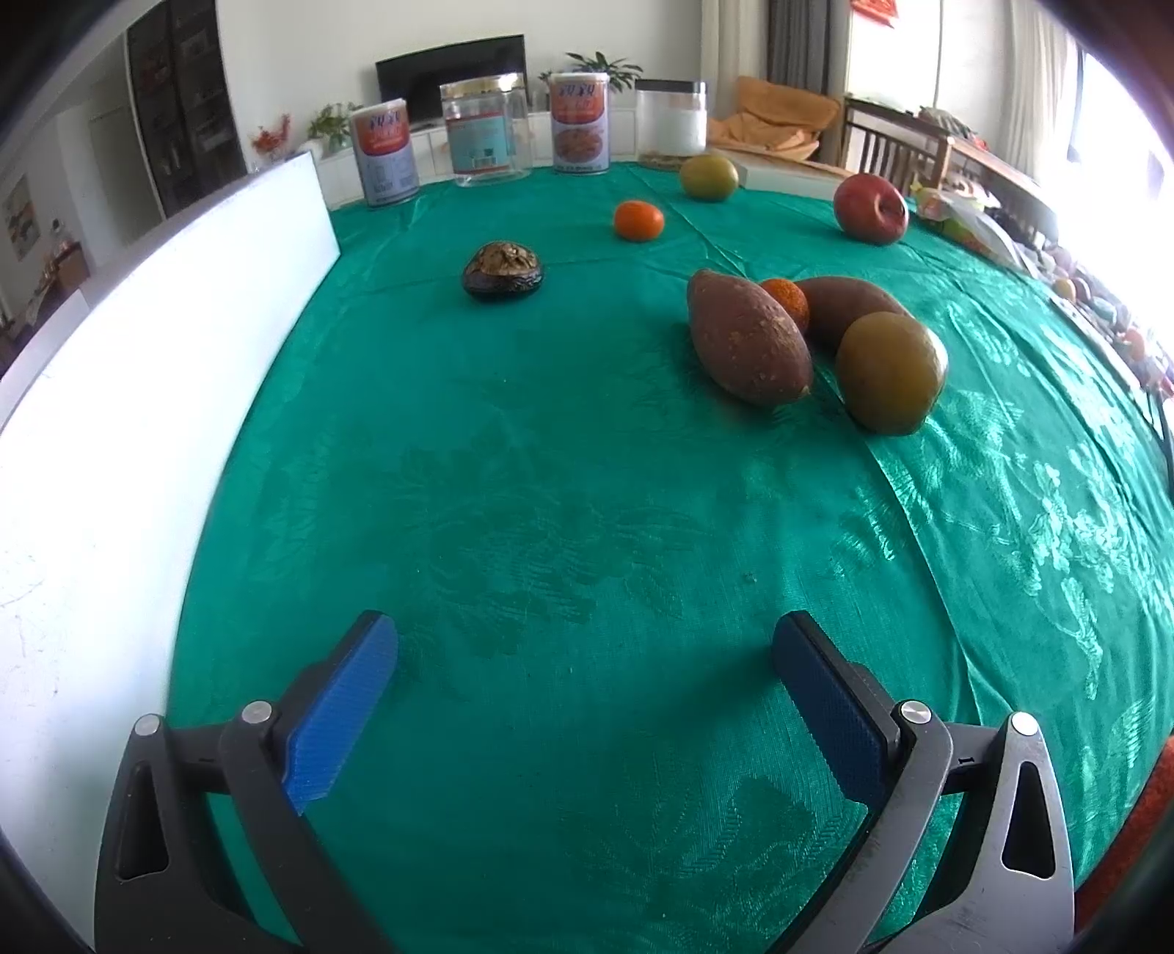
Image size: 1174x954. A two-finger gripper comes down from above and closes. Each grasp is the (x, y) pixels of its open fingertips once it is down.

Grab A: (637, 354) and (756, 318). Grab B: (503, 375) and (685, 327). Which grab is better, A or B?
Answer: A

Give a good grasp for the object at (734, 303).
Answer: [[668, 302], [797, 426]]

